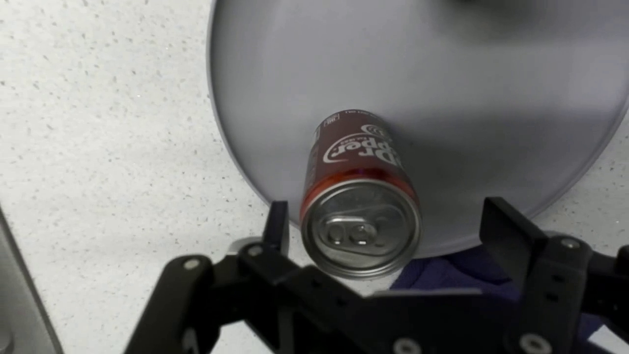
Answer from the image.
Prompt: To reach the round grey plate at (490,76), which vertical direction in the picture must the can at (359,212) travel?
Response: Up

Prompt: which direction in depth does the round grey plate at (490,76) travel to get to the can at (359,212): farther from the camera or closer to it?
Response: Closer

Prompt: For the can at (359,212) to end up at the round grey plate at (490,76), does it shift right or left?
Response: Right

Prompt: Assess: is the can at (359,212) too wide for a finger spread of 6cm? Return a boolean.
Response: False

